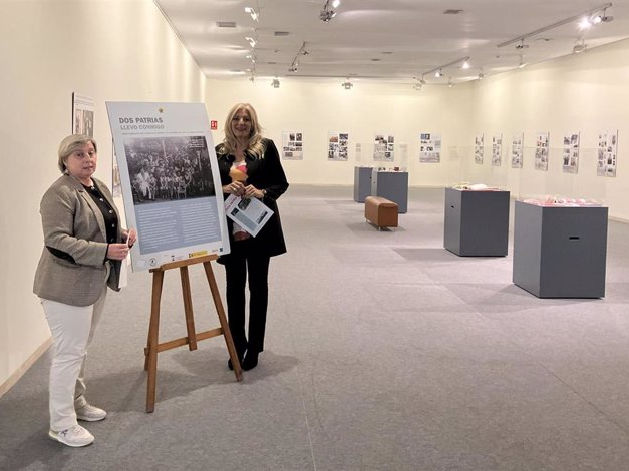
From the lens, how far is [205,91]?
90.0 ft

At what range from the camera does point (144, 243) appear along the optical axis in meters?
4.25

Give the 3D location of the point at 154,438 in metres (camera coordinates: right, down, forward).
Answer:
(-0.87, 1.11, 3.93)

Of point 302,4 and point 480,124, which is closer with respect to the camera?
point 302,4

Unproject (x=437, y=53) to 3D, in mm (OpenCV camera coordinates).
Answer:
(3213, -4742, 18910)

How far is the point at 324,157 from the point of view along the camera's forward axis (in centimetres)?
2829

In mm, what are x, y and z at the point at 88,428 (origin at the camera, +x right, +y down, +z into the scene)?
(-1267, 1084, 4053)

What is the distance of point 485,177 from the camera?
435 inches

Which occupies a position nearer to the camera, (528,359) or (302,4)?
(528,359)

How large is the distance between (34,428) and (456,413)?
8.06ft

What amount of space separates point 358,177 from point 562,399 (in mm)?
15387

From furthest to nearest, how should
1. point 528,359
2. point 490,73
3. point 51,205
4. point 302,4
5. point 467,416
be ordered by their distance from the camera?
point 490,73 > point 302,4 > point 528,359 > point 467,416 > point 51,205

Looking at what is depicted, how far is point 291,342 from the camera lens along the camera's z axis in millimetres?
5909

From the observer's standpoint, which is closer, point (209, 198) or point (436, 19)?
point (209, 198)

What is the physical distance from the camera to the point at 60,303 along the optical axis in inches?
146

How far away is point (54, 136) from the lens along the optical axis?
19.5 feet

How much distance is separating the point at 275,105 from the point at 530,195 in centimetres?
2042

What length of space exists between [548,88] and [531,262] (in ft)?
44.8

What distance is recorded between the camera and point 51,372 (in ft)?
12.5

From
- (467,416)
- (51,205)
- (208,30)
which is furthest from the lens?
(208,30)

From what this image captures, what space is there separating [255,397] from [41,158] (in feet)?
8.27

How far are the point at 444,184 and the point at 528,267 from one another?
67.6ft

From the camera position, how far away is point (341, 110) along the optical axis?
2828 cm
